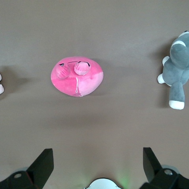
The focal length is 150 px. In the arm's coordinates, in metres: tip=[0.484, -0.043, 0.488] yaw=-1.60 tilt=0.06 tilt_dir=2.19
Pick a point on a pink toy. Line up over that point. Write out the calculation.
Pink toy: pixel (77, 77)
Going straight down, the gripper lands at: (110, 91)
Gap right in the image ≈ -0.103 m
Gap up in the image ≈ 0.067 m
Image right, in the arm's axes = (cos(yaw), sin(yaw)) = (cos(-1.60), sin(-1.60)) = (-0.029, -1.000)
Image up, in the arm's axes = (-sin(yaw), cos(yaw)) = (1.000, -0.029)
Move = gap right × image right + gap up × image up = -0.103 × (-0.029, -1.000) + 0.067 × (1.000, -0.029) = (0.070, 0.101) m
Target = tip + move = (0.484, -0.043) + (0.070, 0.101) = (0.554, 0.058) m
Length of the move = √(0.070² + 0.101²) = 0.123 m
Lined up before the move (within 0.02 m)? 0.123 ≥ 0.02, so no
